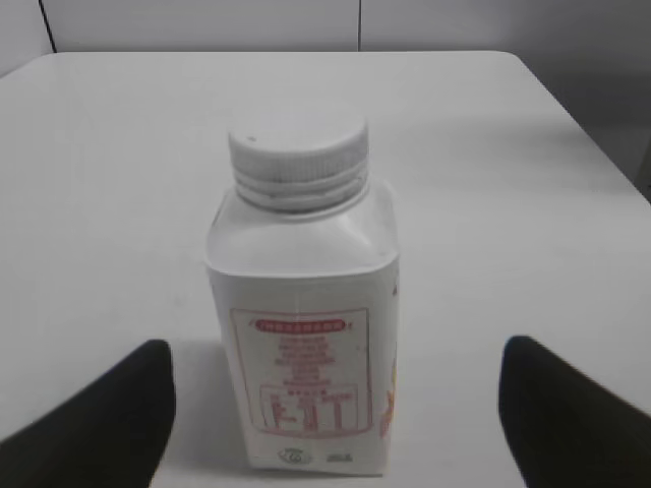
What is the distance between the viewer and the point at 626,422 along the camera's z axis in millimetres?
81

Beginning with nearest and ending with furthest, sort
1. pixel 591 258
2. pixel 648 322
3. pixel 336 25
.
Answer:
1. pixel 648 322
2. pixel 591 258
3. pixel 336 25

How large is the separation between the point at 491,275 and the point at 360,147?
0.570 feet

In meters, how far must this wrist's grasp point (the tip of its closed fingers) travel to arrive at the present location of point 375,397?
0.046

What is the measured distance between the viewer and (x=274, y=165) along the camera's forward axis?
13.1cm

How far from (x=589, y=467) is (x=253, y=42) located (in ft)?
2.081

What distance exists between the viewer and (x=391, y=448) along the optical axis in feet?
0.636

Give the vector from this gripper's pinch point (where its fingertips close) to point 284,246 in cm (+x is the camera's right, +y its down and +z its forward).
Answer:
(-1.4, -3.0, 1.6)

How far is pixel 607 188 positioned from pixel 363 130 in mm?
293

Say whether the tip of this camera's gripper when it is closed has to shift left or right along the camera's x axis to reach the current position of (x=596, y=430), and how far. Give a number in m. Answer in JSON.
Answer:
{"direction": "right", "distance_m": 0.041}

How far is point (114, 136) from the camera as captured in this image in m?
0.438

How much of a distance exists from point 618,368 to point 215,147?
324mm

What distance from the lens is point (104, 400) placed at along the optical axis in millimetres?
90

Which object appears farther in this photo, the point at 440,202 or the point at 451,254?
the point at 440,202

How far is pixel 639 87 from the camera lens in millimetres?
663

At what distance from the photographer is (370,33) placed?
634mm

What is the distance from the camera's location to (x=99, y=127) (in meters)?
0.454

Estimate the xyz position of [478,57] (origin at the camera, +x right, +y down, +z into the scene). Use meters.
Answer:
(0.186, -0.207, 0.613)

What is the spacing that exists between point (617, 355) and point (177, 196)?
282 mm

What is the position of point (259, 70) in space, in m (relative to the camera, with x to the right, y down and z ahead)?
(-0.075, -0.180, 0.576)

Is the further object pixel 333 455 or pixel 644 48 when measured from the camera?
pixel 644 48

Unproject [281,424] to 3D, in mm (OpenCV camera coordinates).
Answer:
(-15, 65, 167)

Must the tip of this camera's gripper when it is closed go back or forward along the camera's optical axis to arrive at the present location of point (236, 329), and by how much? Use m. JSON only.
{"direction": "forward", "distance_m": 0.028}

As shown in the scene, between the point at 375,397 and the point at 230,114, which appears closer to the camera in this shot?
the point at 375,397

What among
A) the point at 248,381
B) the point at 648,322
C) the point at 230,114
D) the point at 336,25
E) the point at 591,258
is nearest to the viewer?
the point at 248,381

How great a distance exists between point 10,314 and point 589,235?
0.334 meters

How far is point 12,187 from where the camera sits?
36.9 centimetres
